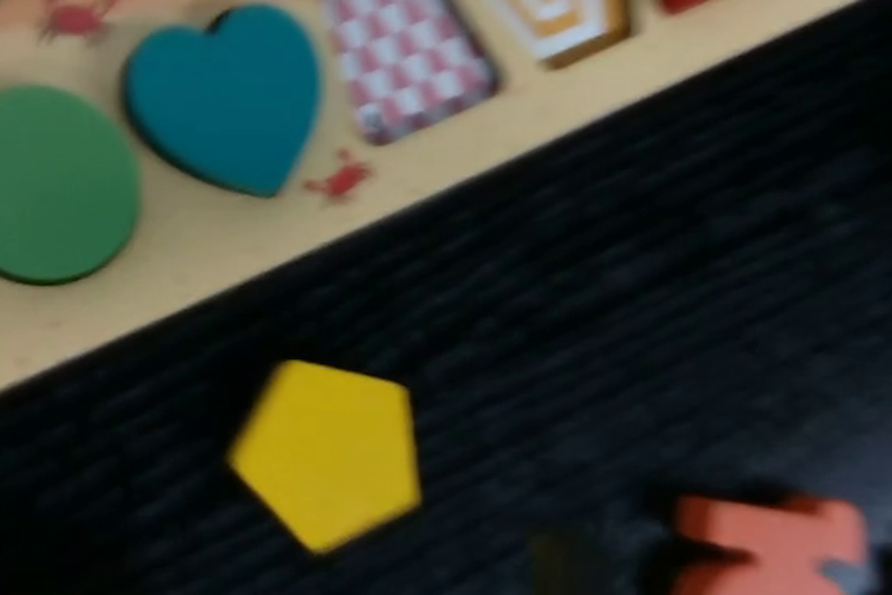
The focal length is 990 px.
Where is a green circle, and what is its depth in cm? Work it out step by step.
Location: (36, 185)
Edges: (38, 85), (38, 283)
Size in the image = 283 - 85 = 198 px
Real size ~ 3.5 cm
Depth = focal length * real size / size in the image = 990 * 3.5 / 198 = 17.5 cm
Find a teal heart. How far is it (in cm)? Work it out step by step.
Location: (226, 95)
Edges: (139, 43), (312, 130)
Size in the image = sqrt((312 - 139)**2 + (130 - 43)**2) = 194 px
Real size ~ 3.5 cm
Depth = focal length * real size / size in the image = 990 * 3.5 / 194 = 17.9 cm
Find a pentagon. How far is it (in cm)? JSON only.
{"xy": [325, 455], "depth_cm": 18.5}
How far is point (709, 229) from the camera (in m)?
0.225
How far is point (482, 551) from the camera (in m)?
0.207
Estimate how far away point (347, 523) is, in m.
0.186
